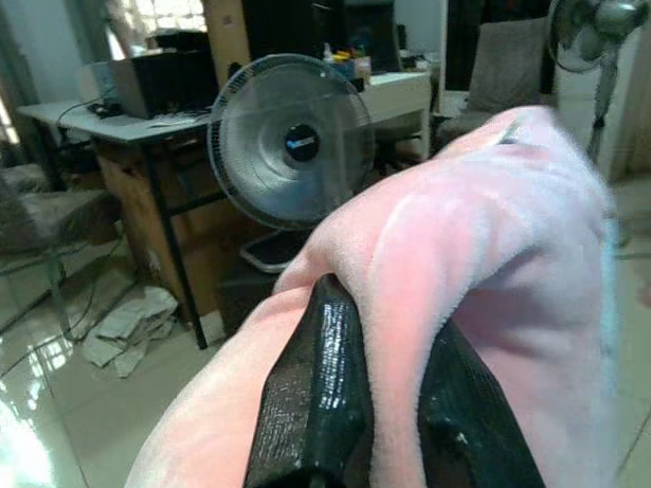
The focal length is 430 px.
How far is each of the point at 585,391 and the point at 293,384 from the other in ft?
0.303

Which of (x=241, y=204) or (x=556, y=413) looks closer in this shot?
(x=556, y=413)

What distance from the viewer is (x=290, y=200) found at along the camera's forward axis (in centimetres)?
108.4

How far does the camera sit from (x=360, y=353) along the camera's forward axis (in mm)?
64

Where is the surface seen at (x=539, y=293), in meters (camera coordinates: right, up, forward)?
(0.051, -0.012, 0.102)

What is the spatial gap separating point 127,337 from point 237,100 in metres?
0.758

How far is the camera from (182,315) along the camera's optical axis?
1.408 metres

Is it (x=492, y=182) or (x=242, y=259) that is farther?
(x=242, y=259)

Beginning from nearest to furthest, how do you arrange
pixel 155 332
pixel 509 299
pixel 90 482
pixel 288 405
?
1. pixel 288 405
2. pixel 509 299
3. pixel 90 482
4. pixel 155 332

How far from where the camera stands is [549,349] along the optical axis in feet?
0.353

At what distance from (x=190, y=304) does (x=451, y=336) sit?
1248 mm

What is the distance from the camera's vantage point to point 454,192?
90 millimetres

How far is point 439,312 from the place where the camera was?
0.068 meters

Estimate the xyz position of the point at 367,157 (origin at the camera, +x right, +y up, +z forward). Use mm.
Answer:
(112, 229, 1141)

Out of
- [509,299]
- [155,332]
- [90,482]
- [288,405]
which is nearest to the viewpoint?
[288,405]

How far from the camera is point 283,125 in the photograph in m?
1.040

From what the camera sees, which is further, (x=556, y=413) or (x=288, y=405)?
(x=556, y=413)

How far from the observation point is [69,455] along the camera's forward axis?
101.2 cm

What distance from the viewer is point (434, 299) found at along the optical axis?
68 millimetres

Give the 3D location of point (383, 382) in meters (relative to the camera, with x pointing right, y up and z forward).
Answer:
(0.008, -0.020, 0.062)

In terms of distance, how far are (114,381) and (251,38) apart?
0.996m

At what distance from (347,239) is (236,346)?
4.8cm
